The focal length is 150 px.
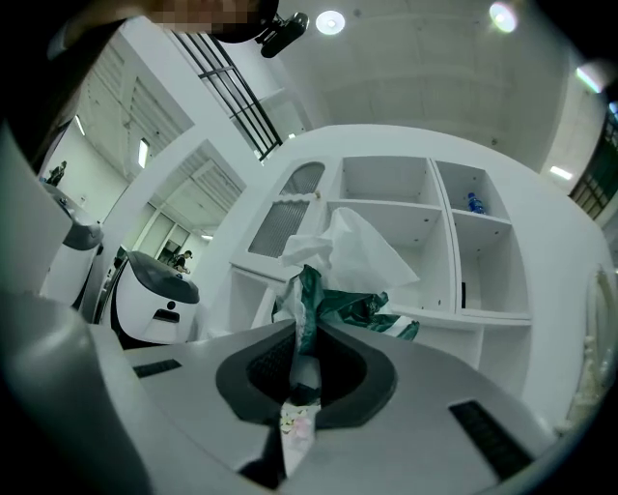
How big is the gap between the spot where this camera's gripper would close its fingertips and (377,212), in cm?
47.3

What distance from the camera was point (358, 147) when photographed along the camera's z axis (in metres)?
1.20

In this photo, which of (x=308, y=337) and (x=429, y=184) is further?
(x=429, y=184)

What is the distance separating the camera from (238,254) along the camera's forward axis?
1.678 feet

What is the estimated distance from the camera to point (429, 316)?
253 mm

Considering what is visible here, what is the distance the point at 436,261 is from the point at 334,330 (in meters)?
0.47

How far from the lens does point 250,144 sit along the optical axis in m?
1.85

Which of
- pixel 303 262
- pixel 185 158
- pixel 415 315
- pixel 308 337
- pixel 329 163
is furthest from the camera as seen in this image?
pixel 185 158

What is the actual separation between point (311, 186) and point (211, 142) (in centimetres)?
153.9

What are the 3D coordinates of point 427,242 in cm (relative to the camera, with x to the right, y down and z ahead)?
(44.6, -1.7, 47.2)

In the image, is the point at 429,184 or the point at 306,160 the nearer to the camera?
the point at 429,184

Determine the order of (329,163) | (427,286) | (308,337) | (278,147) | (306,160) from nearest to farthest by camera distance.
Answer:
(308,337)
(427,286)
(329,163)
(306,160)
(278,147)

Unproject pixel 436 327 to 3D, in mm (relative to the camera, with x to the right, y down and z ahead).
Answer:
(470, 300, 401)

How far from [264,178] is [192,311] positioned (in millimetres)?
1544

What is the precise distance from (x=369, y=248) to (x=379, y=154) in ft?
2.24

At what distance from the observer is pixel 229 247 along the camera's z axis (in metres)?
1.16

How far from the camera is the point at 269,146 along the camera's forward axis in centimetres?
214.2

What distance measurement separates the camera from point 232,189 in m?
2.16

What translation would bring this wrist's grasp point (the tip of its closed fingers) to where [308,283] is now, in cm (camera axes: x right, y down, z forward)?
(0.5, -2.5, 0.3)

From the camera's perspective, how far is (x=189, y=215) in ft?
11.73

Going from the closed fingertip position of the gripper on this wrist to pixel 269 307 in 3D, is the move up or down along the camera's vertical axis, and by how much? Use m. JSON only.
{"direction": "down", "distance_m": 0.238}

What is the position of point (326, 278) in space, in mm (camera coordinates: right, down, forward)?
(13, 26, 114)

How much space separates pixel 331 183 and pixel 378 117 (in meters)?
3.62

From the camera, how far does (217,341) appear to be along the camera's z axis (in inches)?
2.36

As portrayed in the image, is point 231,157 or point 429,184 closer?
point 429,184

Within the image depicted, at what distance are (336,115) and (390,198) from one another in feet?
11.79

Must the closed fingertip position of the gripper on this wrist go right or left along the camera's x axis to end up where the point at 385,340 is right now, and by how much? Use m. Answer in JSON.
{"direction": "right", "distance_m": 0.047}
